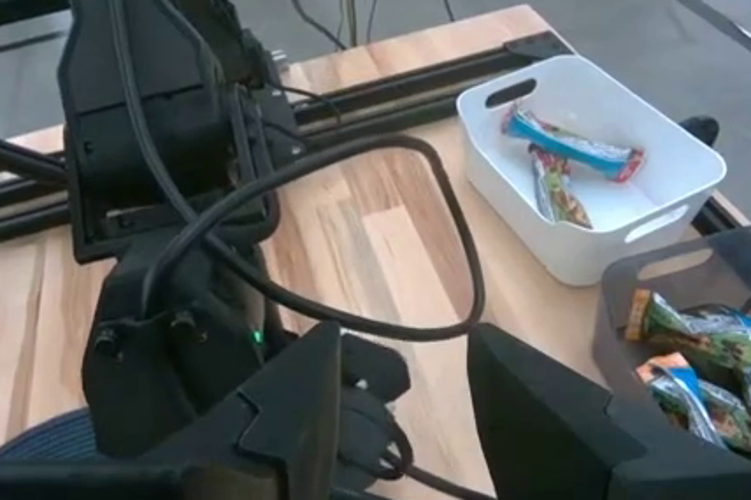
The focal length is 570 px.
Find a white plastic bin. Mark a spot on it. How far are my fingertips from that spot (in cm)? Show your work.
Where the fingertips would meet: at (407, 342), depth ≈ 10.9 cm
White plastic bin: at (678, 172), depth ≈ 46.8 cm
Ahead = object depth − fingertip depth = 46.8 − 10.9 = 35.9 cm
Right of the fingertips ≈ 25.8 cm
Down from the fingertips ≈ -7.8 cm
Straight-line distance = √(ahead² + right² + down²) = √(35.9² + 25.8² + (-7.8)²) = 44.9 cm
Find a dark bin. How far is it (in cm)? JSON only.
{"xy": [748, 269], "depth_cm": 40.8}
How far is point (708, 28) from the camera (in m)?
2.112
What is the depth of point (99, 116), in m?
0.231
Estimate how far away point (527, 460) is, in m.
0.079
